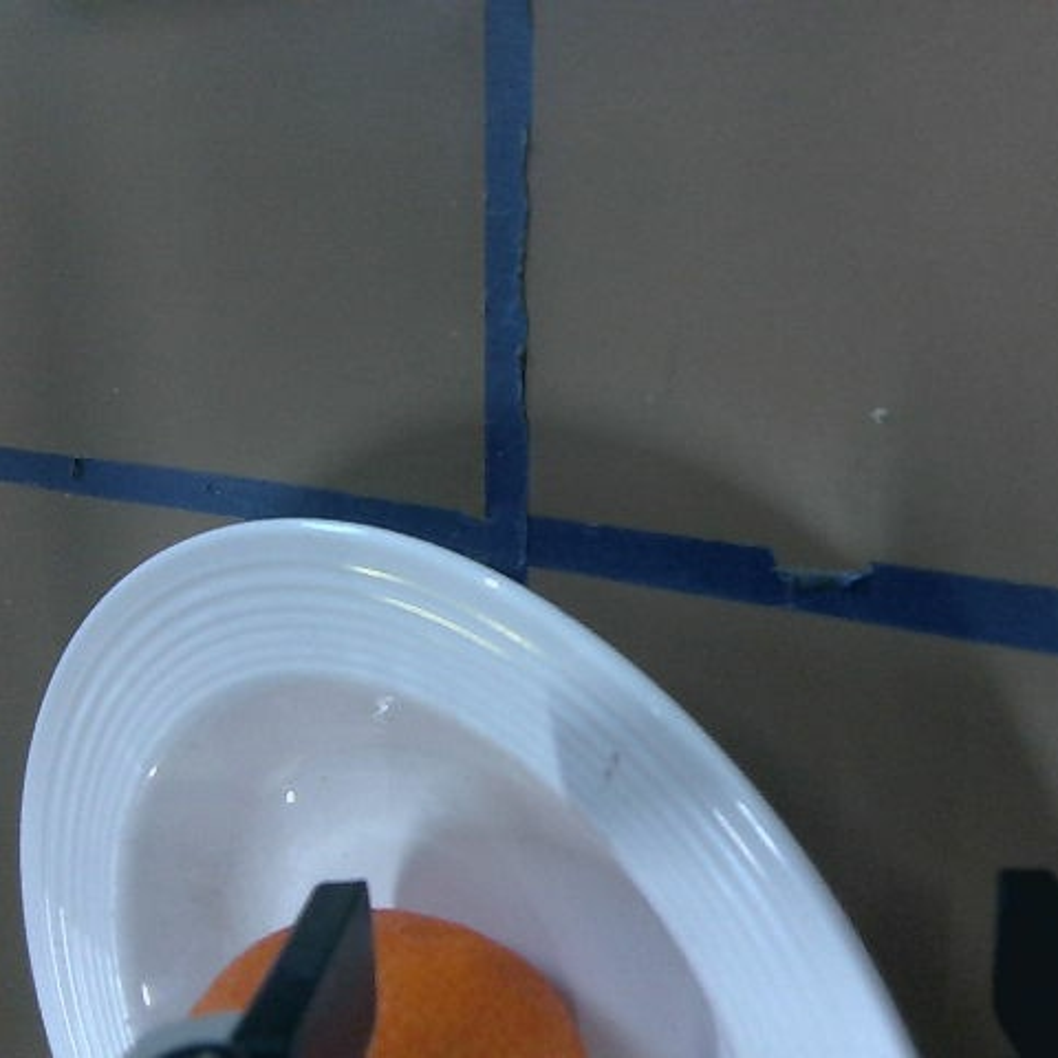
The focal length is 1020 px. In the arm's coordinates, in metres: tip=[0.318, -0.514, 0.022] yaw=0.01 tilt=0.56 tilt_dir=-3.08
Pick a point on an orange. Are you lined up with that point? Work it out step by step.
Orange: at (457, 997)
Going straight down, the gripper lands at: (679, 905)
Error right in the picture ~ -0.040 m
Error up in the picture ~ -0.025 m
Picture right, in the arm's axes = (cos(yaw), sin(yaw)) = (cos(0.01), sin(0.01)) = (1.000, 0.010)
Picture up, in the arm's axes = (-sin(yaw), cos(yaw)) = (-0.010, 1.000)
Move = error right * picture right + error up * picture up = -0.040 * (1.000, 0.010) + (-0.025) * (-0.010, 1.000) = (-0.040, -0.025) m
Target = tip + move = (0.318, -0.514) + (-0.040, -0.025) = (0.278, -0.539) m
Length of the move = sqrt((-0.040)**2 + (-0.025)**2) = 0.047 m
Lined up (within 0.02 m)? 0.047 >= 0.02, so no
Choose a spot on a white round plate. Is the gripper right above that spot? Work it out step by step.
White round plate: at (296, 706)
Going straight down, the gripper lands at: (679, 905)
Error right in the picture ~ -0.085 m
Error up in the picture ~ 0.020 m
Picture right, in the arm's axes = (cos(yaw), sin(yaw)) = (cos(0.01), sin(0.01)) = (1.000, 0.010)
Picture up, in the arm's axes = (-sin(yaw), cos(yaw)) = (-0.010, 1.000)
Move = error right * picture right + error up * picture up = -0.085 * (1.000, 0.010) + 0.020 * (-0.010, 1.000) = (-0.085, 0.019) m
Target = tip + move = (0.318, -0.514) + (-0.085, 0.019) = (0.233, -0.495) m
Length of the move = sqrt((-0.085)**2 + 0.019**2) = 0.087 m
Lined up (within 0.02 m)? 0.087 >= 0.02, so no
